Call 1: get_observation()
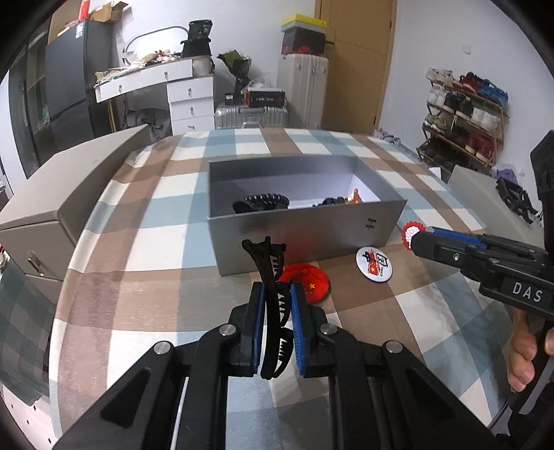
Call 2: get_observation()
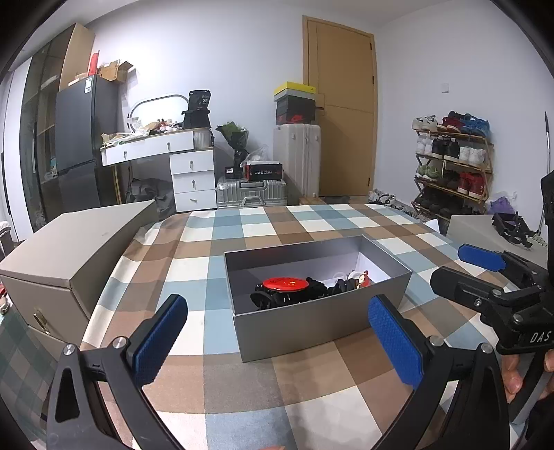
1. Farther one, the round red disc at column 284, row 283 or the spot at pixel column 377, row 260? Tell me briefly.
The spot at pixel column 377, row 260 is the more distant one.
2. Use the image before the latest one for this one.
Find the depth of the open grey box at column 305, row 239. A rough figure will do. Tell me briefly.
17 cm or so.
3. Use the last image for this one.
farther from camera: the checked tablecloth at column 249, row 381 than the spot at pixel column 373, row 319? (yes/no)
Yes
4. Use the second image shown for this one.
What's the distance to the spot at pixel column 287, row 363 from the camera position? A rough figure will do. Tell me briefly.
17 cm.
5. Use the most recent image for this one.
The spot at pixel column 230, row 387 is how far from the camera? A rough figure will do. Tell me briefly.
Somewhere near 14 cm.
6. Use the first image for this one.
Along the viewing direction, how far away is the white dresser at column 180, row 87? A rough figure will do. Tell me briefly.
The camera is 111 cm from the white dresser at column 180, row 87.
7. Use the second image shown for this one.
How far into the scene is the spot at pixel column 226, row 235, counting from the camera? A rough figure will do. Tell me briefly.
41 cm or so.
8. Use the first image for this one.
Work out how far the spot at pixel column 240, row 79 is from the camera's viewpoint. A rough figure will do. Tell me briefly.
The spot at pixel column 240, row 79 sits about 138 cm away.
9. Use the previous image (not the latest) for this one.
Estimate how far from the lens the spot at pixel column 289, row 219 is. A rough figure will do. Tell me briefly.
Close to 15 cm.
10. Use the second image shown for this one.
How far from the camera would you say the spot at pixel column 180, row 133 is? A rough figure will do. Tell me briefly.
It's about 129 cm away.
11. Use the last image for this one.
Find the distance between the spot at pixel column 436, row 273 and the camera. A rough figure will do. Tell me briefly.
11 cm or so.
